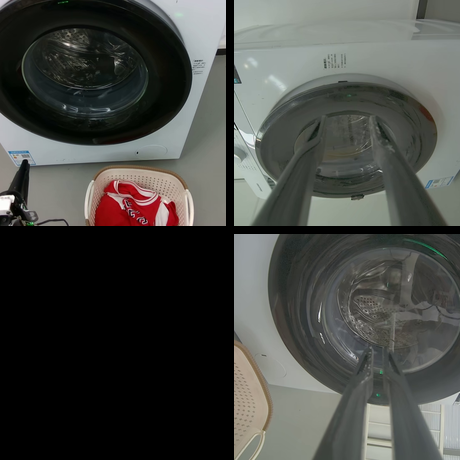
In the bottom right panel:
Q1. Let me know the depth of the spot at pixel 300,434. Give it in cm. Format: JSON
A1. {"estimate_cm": 91.6}

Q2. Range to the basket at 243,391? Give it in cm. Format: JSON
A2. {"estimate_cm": 50.4}

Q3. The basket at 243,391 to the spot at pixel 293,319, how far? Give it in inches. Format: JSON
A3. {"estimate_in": 11.0}

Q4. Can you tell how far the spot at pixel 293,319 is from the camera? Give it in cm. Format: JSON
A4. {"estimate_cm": 38.7}

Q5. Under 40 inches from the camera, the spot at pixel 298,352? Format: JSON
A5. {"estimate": true}

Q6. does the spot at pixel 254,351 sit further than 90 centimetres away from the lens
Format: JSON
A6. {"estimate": false}

